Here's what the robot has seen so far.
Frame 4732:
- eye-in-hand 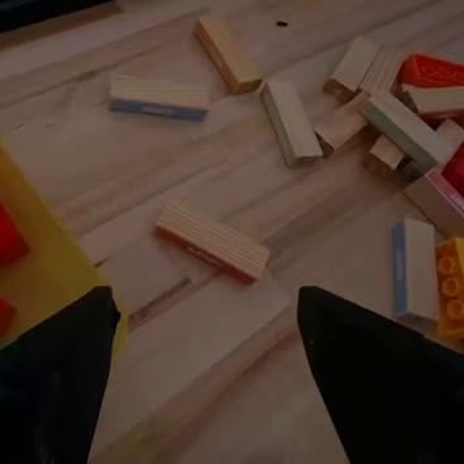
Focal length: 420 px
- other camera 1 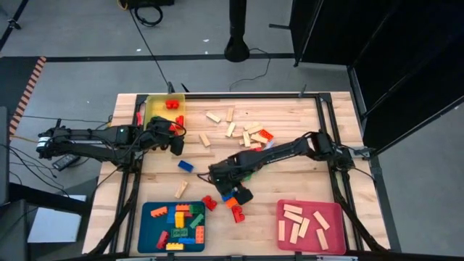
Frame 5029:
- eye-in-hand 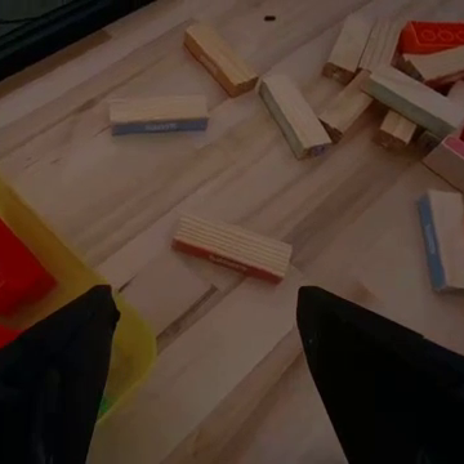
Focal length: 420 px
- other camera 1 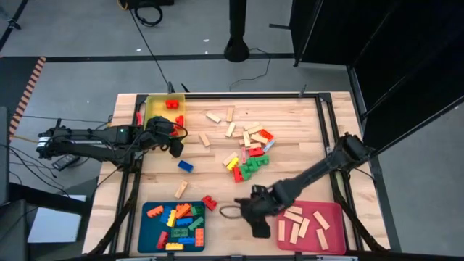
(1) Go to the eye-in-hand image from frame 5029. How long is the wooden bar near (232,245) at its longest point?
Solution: 7.7 cm
